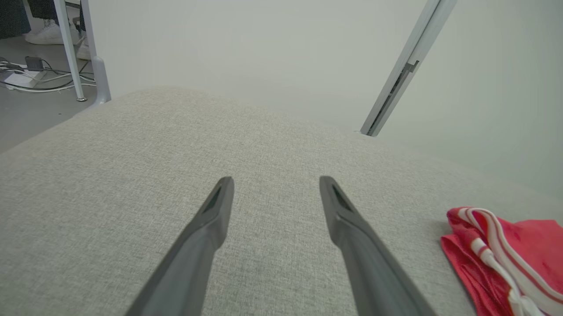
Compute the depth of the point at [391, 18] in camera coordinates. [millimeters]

597

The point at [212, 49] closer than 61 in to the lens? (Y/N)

Y

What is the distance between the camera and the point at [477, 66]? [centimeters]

62.5

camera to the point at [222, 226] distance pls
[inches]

3.3

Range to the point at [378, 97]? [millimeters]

726

